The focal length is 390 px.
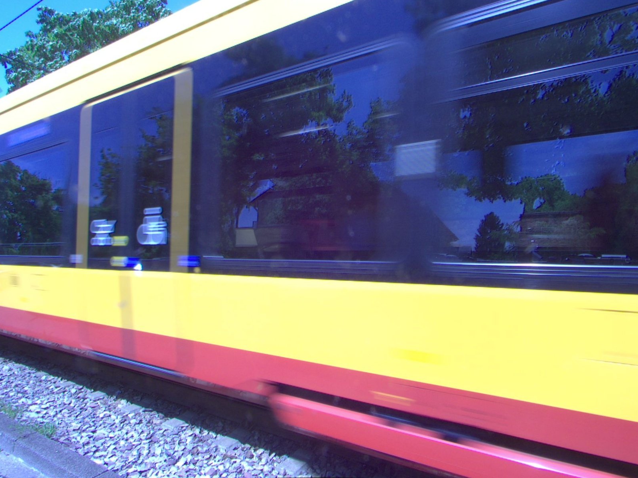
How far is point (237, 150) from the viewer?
17.9ft

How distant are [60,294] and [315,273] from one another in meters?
3.23

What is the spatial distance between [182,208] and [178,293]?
2.18ft

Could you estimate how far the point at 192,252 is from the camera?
119 inches

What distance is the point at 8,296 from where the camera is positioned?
15.7 ft

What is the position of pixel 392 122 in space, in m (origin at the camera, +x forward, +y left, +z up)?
(2.18, -0.41, 0.62)

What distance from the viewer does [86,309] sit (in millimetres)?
3825

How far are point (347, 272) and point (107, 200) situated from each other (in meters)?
2.60

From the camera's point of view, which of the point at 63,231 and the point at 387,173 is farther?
the point at 63,231

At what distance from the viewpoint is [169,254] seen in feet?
10.5

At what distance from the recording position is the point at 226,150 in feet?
13.3

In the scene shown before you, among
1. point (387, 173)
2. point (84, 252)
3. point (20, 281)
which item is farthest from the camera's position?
point (20, 281)

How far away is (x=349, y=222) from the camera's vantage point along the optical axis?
2248mm

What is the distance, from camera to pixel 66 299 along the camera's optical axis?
4.01m

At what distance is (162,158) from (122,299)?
127 centimetres

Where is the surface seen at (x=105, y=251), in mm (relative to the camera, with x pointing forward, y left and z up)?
(3644, 1996, -112)

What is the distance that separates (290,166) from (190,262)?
2815 millimetres

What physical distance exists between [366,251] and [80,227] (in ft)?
11.8

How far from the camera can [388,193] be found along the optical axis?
2168mm

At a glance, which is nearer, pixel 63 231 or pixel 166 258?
pixel 166 258

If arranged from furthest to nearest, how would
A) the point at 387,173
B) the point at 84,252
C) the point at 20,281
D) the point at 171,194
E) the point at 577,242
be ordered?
1. the point at 20,281
2. the point at 84,252
3. the point at 171,194
4. the point at 387,173
5. the point at 577,242

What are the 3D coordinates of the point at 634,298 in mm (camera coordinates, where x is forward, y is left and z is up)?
(1588, -1280, -231)

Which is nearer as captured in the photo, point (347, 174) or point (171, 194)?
point (347, 174)
